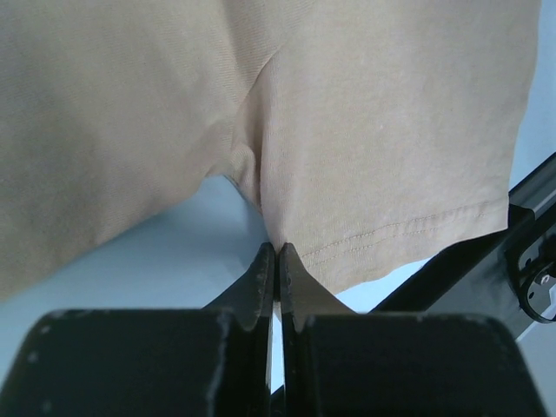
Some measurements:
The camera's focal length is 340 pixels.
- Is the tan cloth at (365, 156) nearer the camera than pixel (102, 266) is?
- No.
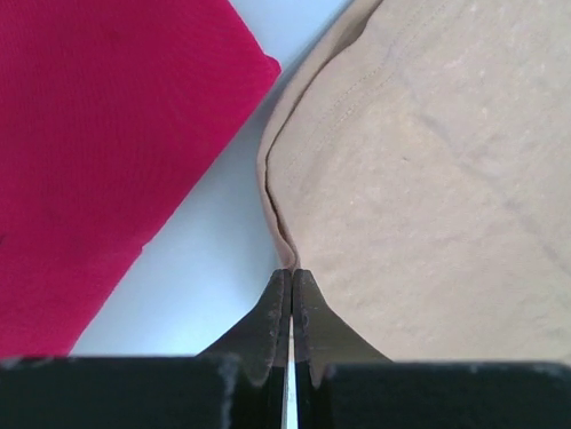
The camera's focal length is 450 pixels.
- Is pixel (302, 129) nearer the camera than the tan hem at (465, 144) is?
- Yes.
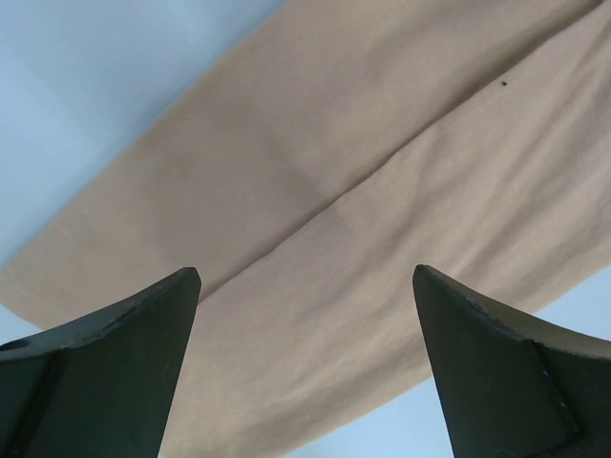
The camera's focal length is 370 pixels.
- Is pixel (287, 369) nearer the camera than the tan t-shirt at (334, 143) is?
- No.
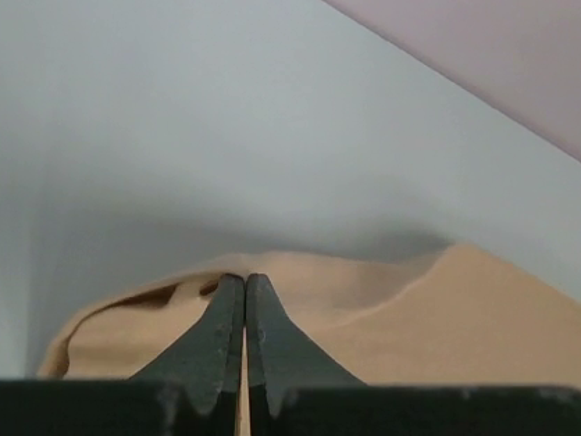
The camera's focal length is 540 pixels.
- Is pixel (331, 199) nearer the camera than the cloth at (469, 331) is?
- Yes.
